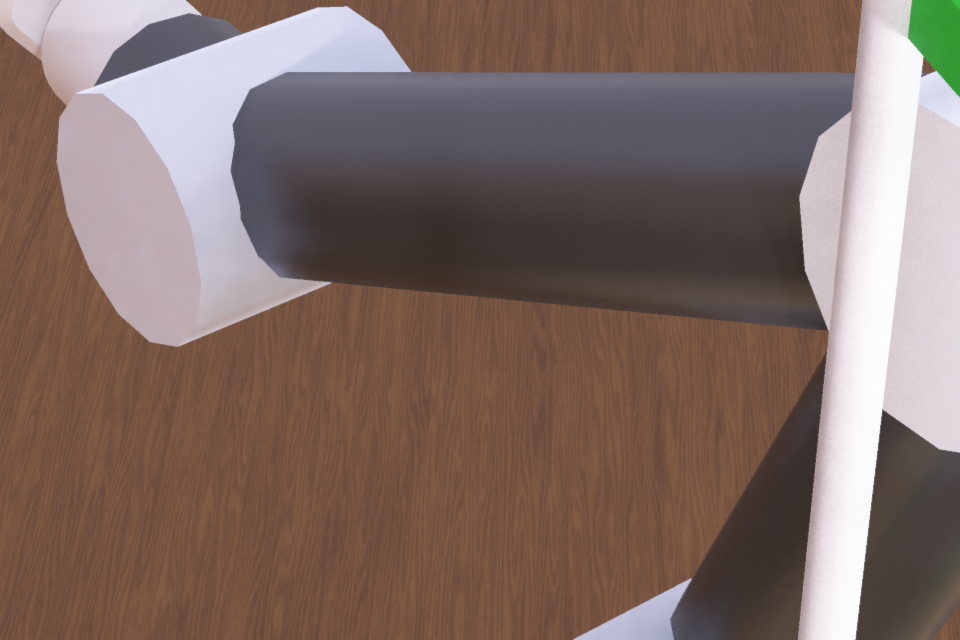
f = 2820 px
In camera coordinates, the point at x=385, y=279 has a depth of 1034 mm.
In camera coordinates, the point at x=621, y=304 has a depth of 939 mm.
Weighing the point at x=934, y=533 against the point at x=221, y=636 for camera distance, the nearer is the point at x=934, y=533.
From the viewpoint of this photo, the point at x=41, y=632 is 2390 mm away.
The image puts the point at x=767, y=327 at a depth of 2765 mm.
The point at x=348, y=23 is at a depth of 1125 mm.
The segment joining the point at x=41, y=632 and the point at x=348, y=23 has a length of 1360 mm.
